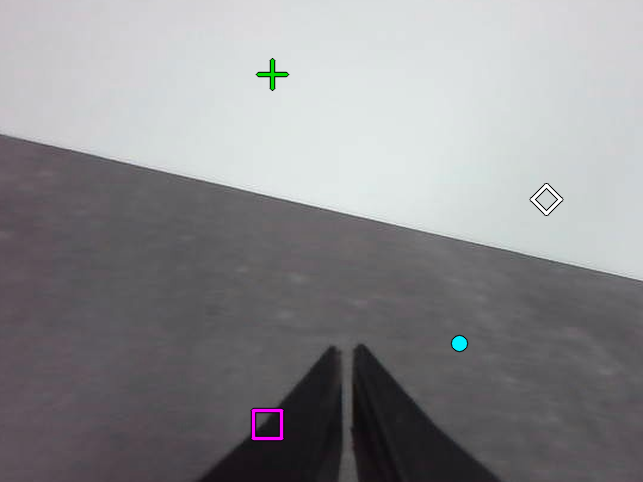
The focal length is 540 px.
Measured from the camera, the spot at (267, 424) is 9 cm away.
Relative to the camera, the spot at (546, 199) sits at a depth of 87 cm.
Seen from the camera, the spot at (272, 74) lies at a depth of 71 cm.
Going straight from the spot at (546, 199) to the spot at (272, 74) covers 48 cm.
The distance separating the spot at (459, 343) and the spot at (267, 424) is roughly 57 cm.
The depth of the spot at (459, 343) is 63 cm.
